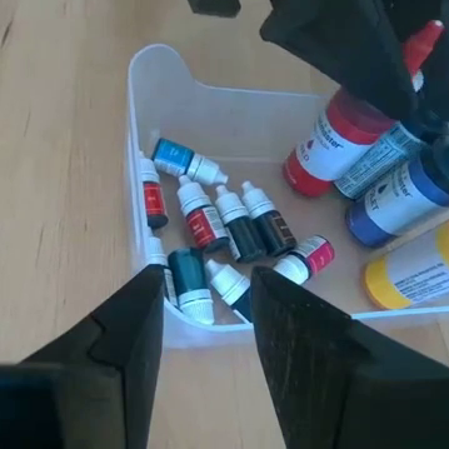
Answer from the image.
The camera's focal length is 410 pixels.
- In the camera's view, which direction should the gripper travel to get farther from the small dark bottle @ [277, 235], right or left?
= left
- A point one quarter of the way from the small dark bottle @ [277, 235] toward the small red-labelled bottle @ [199, 211] lies on which side of the small dark bottle @ [277, 235], left or right?
= left
